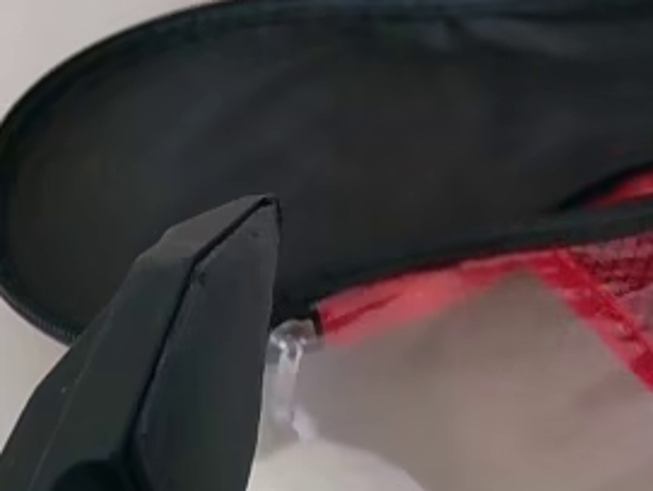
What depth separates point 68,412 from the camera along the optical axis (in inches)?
3.47

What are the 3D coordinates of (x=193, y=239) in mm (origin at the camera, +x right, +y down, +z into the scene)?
(-15, -1, 113)

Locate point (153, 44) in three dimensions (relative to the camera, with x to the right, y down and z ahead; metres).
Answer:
(-0.063, -0.076, 0.366)

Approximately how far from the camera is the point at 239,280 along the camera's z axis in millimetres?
115

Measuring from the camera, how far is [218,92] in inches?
13.77

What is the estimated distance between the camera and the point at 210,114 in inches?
13.57

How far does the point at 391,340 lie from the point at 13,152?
0.517 feet

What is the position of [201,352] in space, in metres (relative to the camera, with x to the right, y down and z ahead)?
(-0.012, 0.011, 0.102)

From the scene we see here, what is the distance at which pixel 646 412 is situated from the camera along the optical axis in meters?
0.25

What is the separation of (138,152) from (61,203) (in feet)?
0.10

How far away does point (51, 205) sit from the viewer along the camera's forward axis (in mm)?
336

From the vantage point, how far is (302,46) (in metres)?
0.35

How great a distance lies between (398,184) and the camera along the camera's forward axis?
308mm

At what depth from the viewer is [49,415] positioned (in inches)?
3.48
